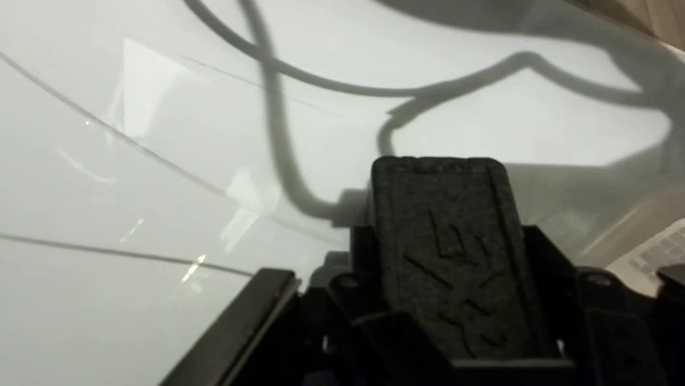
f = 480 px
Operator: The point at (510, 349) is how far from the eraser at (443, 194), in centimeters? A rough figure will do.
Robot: About 6 cm.
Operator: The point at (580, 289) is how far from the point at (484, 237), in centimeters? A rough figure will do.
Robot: About 4 cm.
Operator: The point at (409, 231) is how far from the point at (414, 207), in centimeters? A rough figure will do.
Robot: About 1 cm.
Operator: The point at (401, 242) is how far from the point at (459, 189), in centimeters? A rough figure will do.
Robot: About 3 cm.
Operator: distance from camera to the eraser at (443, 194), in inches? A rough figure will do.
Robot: 6 in from the camera.
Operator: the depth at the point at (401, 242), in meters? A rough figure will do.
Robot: Estimated at 0.15 m.
